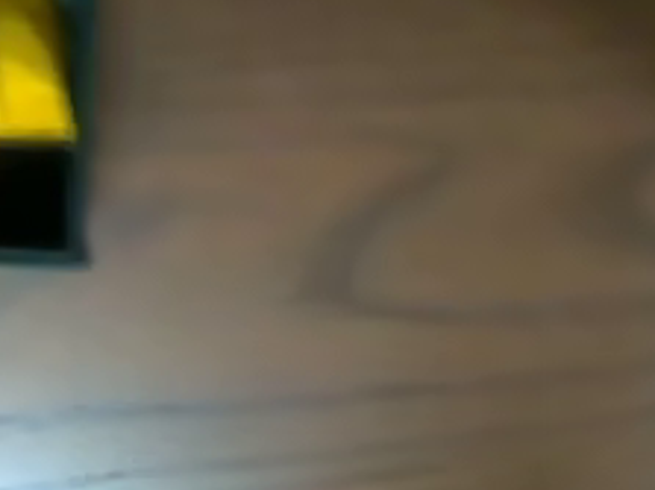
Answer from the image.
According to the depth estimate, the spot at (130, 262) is 0.274 m from the camera.
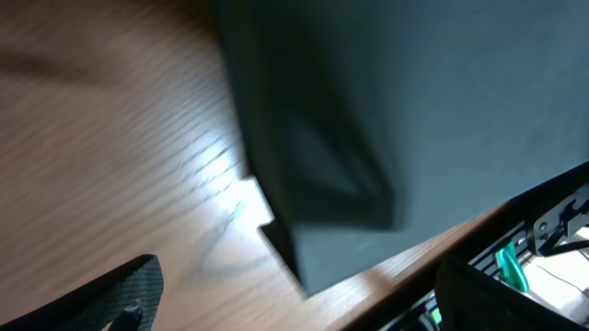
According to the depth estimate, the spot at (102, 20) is 0.134 m from the camera.
